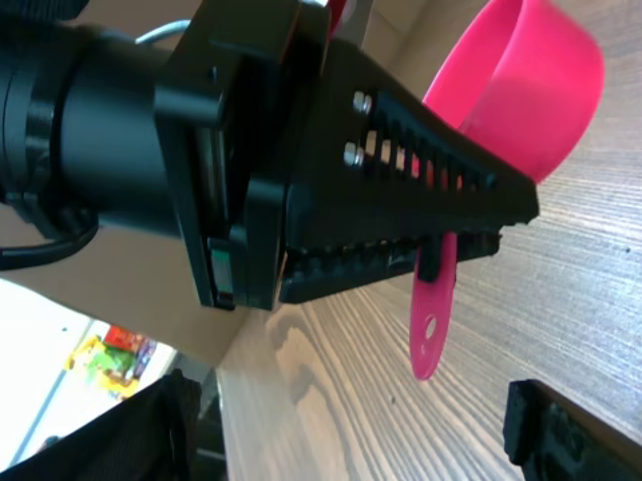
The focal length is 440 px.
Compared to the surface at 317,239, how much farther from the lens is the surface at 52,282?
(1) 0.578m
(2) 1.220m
(1)
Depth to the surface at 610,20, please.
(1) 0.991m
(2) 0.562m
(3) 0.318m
(3)
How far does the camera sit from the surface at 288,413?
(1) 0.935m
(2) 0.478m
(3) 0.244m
(2)
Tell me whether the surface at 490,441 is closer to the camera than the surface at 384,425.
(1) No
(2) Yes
(2)
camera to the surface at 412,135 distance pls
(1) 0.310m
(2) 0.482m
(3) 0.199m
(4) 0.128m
(4)
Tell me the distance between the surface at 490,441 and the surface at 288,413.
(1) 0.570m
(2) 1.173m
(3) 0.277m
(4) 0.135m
(3)
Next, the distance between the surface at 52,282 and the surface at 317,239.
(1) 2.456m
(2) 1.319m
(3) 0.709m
(3)
